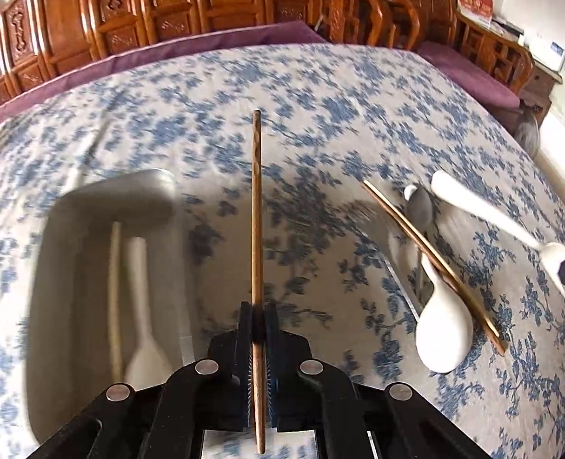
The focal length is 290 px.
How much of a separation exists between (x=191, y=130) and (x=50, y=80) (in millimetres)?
1134

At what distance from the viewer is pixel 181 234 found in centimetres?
23.8

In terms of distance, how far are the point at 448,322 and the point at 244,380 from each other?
17.0 centimetres

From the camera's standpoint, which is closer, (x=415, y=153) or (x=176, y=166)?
(x=176, y=166)

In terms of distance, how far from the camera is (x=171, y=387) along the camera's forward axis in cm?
6.5

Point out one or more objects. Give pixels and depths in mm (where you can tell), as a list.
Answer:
- brown wooden chopstick [257,203]
- white spoon [143,319]: 190 mm
- metal tray [120,191]: 216 mm

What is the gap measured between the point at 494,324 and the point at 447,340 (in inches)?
3.15

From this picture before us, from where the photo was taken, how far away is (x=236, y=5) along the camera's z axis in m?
0.89

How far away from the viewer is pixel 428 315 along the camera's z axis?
0.19 m

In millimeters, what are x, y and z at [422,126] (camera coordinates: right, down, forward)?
(206, -151, 363)

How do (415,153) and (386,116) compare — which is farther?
(386,116)

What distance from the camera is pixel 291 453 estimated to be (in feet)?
0.48

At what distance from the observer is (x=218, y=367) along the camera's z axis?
0.07 m

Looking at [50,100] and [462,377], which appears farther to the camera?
[50,100]

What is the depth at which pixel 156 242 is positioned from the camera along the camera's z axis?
23.0 centimetres

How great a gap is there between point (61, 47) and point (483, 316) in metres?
1.50

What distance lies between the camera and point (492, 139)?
37.6cm

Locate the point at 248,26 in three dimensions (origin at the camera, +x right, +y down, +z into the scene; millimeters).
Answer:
(-120, -845, 963)
